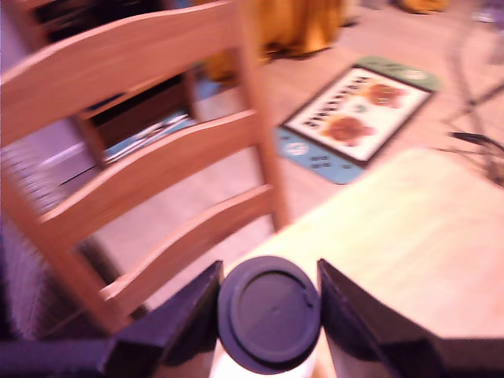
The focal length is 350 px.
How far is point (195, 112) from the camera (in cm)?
134.2
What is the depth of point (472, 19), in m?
2.02
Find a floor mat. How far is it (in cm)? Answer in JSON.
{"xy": [354, 110], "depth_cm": 158.0}
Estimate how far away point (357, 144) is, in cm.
143.8
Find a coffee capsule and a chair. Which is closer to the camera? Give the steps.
Coffee capsule: at (268, 312), depth ≈ 11.3 cm
Chair: at (142, 181), depth ≈ 42.0 cm
Compare the depths: 11.3 < 42.0
Answer: coffee capsule
